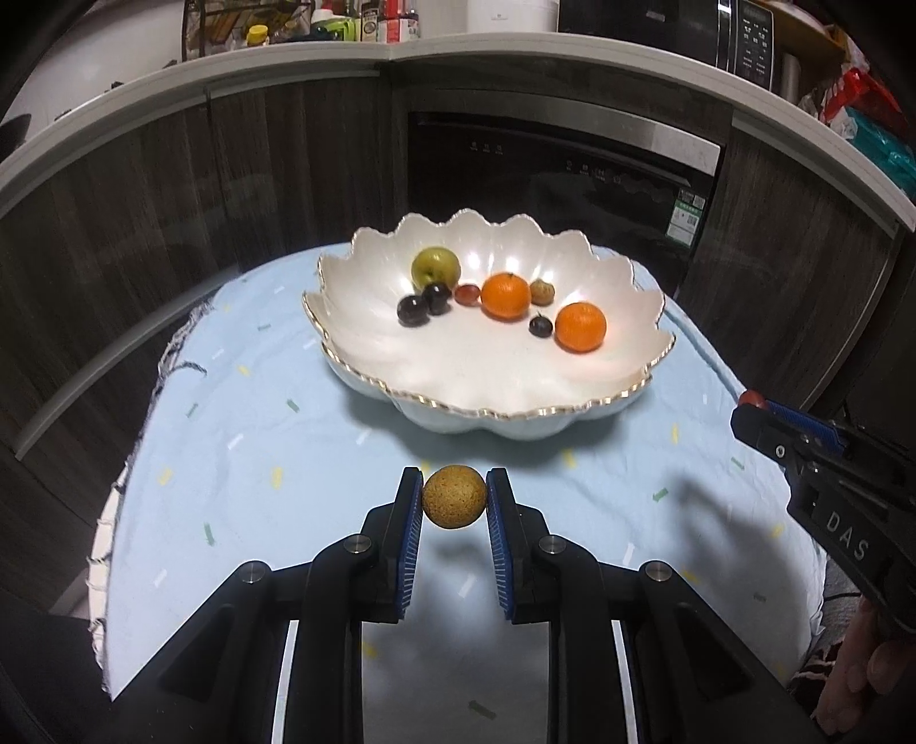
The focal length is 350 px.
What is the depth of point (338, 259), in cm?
27.6
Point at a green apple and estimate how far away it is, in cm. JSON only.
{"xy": [434, 264], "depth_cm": 30.7}
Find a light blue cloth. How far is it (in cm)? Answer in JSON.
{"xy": [259, 458], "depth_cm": 20.8}
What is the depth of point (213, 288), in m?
0.49
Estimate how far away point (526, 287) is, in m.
0.30
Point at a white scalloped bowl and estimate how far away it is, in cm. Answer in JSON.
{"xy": [465, 370], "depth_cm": 26.7}
